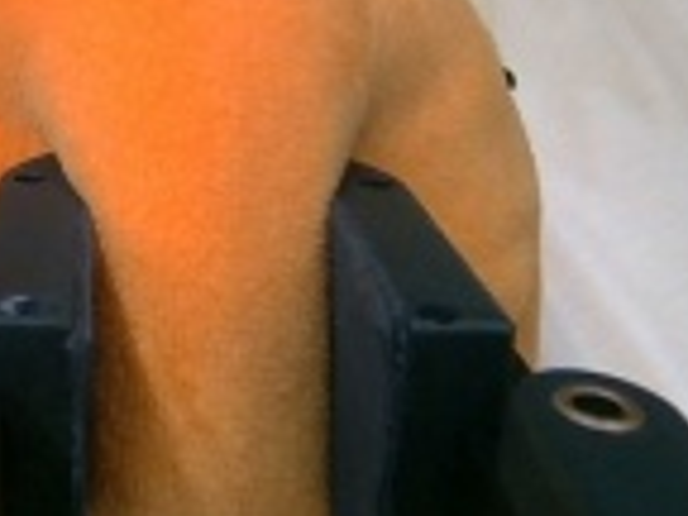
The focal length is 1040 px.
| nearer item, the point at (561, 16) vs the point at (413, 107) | point at (413, 107) |
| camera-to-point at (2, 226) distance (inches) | 3.1 |
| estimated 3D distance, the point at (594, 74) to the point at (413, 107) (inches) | 5.5 |
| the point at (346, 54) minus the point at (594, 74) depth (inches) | -5.8 |
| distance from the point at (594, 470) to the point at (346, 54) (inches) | 1.8 |
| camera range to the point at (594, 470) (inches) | 2.7 |
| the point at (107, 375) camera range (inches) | 3.2 |
